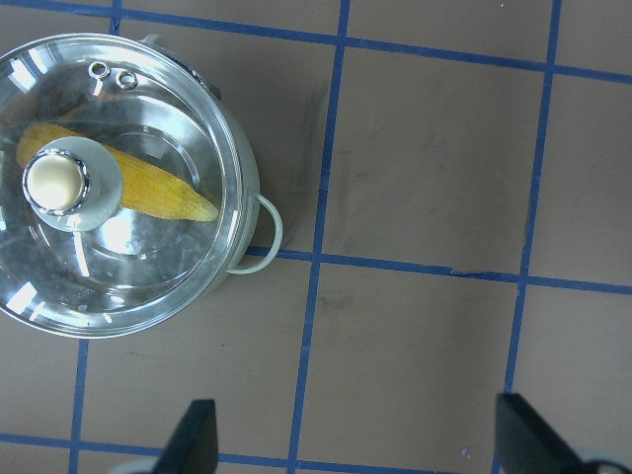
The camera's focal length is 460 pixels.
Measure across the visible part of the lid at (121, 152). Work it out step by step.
Actual span ≈ 23.6 cm
Endpoints: (121, 38), (121, 334)
Apparent span = 334 - 38 = 296 px
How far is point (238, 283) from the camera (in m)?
0.51
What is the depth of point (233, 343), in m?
0.51
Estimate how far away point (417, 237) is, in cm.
51.5
